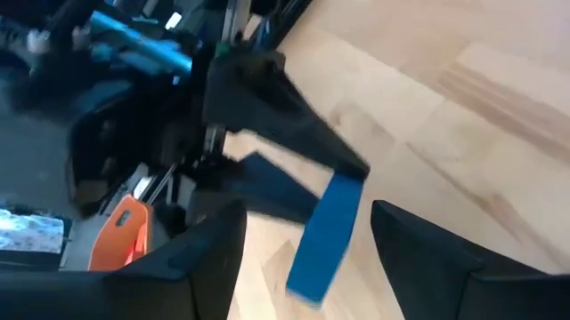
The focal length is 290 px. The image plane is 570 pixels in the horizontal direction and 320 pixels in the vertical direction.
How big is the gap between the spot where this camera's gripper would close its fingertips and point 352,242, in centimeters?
14.0

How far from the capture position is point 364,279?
8.48 inches

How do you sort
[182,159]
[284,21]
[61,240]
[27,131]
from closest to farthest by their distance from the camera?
[27,131]
[182,159]
[284,21]
[61,240]

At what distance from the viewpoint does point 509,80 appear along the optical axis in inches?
7.56

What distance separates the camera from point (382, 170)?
0.24m

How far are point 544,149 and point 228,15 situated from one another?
0.618 ft

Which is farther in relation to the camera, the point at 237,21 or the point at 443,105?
the point at 443,105

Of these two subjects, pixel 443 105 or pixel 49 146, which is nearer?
pixel 49 146

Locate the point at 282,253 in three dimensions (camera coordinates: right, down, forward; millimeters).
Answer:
(-4, 90, 286)

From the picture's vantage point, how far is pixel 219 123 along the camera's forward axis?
0.13m

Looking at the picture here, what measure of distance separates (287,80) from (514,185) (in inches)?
5.81

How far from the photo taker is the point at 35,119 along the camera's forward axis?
93 millimetres

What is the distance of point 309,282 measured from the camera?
95 millimetres

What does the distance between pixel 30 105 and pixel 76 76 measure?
2.3cm

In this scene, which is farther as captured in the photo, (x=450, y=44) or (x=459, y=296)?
(x=450, y=44)

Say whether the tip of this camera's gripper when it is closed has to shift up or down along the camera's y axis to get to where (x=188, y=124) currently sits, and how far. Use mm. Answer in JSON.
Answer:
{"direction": "up", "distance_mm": 38}

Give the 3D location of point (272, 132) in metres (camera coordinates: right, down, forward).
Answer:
(-0.006, -0.014, 0.127)

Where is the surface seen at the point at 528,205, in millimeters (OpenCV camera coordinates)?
(137, 24, 162)

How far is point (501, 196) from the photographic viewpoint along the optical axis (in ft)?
0.56

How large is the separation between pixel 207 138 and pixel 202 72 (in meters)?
0.04

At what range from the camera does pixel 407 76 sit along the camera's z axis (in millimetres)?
254

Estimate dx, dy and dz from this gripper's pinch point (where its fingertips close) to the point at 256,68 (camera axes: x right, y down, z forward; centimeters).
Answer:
(-2.4, -6.4, 2.6)

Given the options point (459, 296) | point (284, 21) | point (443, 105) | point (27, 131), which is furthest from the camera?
point (284, 21)

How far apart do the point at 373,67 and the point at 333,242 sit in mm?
236

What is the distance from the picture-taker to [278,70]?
0.15 meters

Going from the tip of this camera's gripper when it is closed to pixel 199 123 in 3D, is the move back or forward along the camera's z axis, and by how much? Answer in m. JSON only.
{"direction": "forward", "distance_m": 0.039}

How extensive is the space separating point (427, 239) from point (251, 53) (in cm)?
10.2
